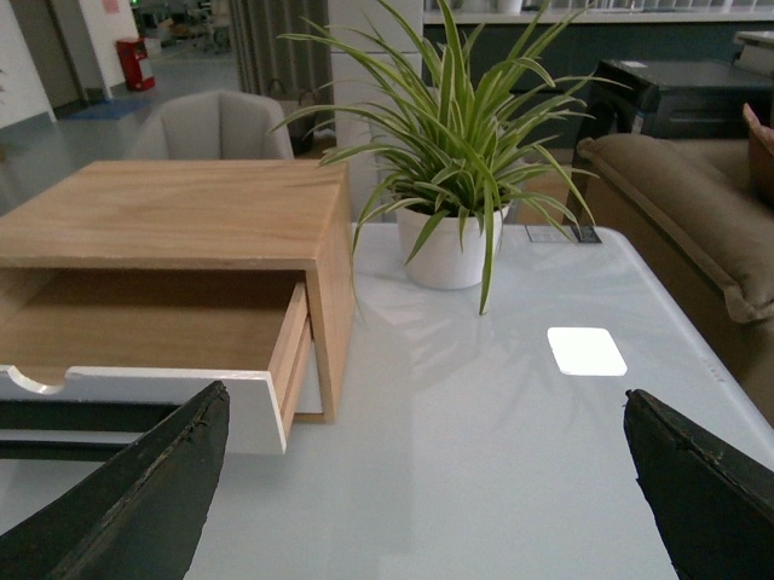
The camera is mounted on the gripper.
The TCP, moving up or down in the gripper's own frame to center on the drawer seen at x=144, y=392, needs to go 5.8 in down.
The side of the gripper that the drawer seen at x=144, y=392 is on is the left.
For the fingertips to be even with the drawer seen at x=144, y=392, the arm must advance 6.7 in.
